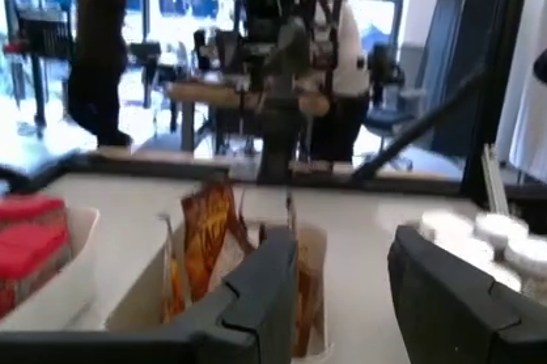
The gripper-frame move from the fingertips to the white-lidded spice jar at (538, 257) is 0.165 m to the right, 0.108 m down and 0.177 m forward.
